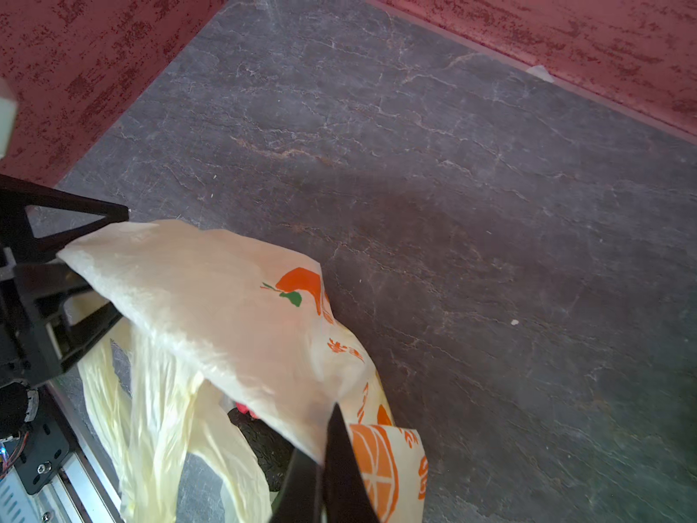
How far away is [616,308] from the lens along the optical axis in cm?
33.6

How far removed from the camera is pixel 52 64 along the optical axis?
1.333 feet

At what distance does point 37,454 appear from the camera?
332mm

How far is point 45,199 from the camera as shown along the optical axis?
6.92 inches

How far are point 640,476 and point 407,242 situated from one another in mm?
290

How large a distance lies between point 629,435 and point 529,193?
243mm

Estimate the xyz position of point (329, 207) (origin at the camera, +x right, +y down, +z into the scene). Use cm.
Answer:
(-2.7, -6.9, 39.3)

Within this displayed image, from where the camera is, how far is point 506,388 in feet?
1.064

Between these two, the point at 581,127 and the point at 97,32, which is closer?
the point at 581,127

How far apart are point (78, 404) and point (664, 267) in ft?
2.301

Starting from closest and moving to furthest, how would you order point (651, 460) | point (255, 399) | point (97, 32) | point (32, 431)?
point (255, 399)
point (651, 460)
point (32, 431)
point (97, 32)

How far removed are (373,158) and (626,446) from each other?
38.2cm

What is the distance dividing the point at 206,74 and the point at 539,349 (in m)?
0.605

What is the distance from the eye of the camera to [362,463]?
10.0 centimetres

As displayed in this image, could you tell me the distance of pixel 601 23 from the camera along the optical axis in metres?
0.356

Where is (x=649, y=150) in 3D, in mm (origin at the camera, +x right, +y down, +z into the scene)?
(346, -122, 375)

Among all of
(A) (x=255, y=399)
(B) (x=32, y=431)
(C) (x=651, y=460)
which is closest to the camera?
(A) (x=255, y=399)

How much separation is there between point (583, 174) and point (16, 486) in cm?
77.7

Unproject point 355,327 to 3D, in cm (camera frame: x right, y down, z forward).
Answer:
(0.6, 7.2, 35.1)

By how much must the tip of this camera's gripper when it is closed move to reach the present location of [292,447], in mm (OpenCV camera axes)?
(-48, 130, 206)

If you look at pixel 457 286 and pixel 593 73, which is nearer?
pixel 457 286

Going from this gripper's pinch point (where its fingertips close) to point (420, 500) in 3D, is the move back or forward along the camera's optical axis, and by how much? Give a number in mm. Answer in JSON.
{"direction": "forward", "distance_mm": 30}

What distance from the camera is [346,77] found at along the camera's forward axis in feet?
1.458

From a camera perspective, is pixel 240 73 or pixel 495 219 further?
pixel 240 73

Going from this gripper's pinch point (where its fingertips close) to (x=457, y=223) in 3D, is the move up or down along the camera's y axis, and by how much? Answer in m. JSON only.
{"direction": "up", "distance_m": 0.092}

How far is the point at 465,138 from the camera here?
0.400 metres

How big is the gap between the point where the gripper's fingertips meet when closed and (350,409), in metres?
0.023
